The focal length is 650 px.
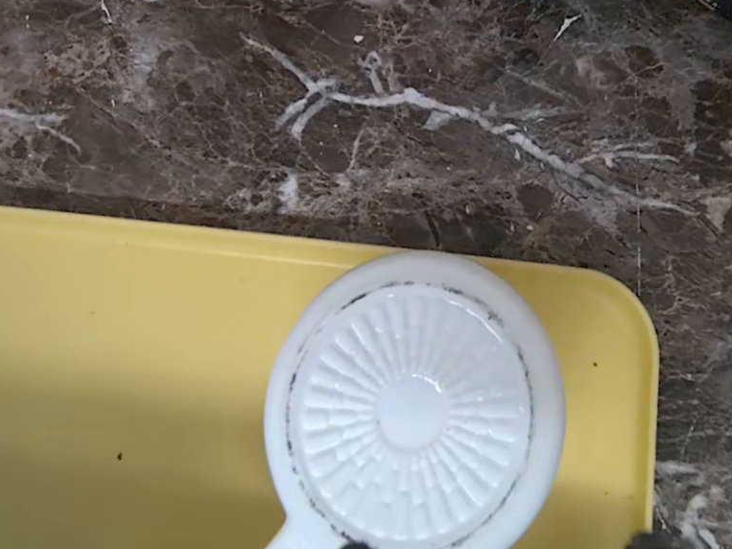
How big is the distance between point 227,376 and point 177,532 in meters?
0.060

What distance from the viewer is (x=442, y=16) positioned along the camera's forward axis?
0.307m

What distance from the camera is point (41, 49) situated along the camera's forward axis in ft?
1.127

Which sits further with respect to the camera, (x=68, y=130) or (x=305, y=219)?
(x=68, y=130)

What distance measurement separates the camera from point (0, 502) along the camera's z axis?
1.031 feet

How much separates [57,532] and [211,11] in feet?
0.737

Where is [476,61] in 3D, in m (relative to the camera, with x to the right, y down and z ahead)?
(0.054, -0.097, 0.301)

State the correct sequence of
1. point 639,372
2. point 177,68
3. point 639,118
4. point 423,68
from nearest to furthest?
point 639,372 < point 639,118 < point 423,68 < point 177,68

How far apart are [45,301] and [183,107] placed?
100 mm

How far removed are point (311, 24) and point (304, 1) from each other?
0.012 meters

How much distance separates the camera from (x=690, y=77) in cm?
27.9

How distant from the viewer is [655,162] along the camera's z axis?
277 millimetres

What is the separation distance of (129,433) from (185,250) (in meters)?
0.075

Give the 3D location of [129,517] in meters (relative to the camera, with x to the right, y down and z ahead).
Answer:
(-0.092, 0.091, 0.303)

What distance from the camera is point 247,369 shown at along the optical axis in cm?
30.0

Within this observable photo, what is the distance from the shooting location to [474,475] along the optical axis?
0.191 meters

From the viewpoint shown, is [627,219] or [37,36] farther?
[37,36]

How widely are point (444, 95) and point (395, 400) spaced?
6.20 inches

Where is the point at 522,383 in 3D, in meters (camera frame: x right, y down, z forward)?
(0.048, 0.030, 0.190)

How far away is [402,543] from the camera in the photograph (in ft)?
0.633

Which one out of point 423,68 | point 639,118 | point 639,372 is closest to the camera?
point 639,372

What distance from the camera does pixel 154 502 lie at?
0.301m
